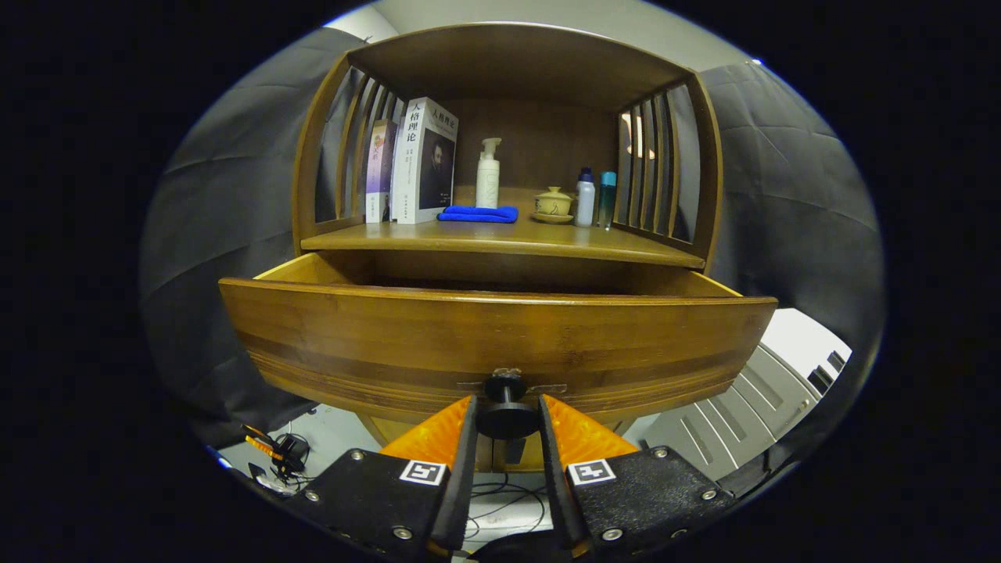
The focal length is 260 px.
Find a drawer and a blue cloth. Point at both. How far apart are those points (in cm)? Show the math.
Drawer: at (380, 329), depth ≈ 14.7 cm
Blue cloth: at (457, 212), depth ≈ 44.1 cm
Difference in the image plane ≈ 19.4 cm
Depth difference = 44.1 - 14.7 = 29.4 cm
Straight-line distance = √(difference in the image plane² + depth difference²) = √(19.4² + 29.4²) = 35.2 cm
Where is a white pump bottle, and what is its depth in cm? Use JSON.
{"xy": [488, 169], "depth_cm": 44.6}
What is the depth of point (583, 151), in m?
0.518
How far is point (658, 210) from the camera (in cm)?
37.8
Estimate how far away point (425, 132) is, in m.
0.336
